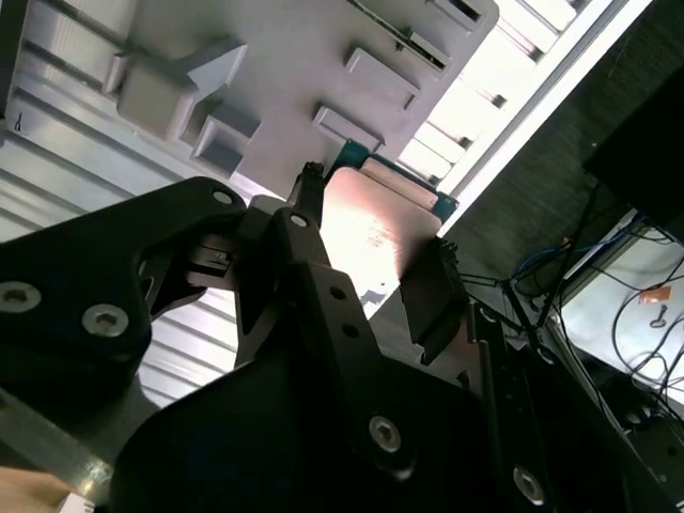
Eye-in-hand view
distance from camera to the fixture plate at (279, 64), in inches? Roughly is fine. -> 12 inches
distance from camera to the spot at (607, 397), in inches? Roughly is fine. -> 66 inches
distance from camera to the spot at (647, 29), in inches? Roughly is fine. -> 41 inches
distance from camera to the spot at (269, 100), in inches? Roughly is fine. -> 13 inches
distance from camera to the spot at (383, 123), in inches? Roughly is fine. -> 13 inches
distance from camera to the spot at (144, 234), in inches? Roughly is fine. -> 3 inches
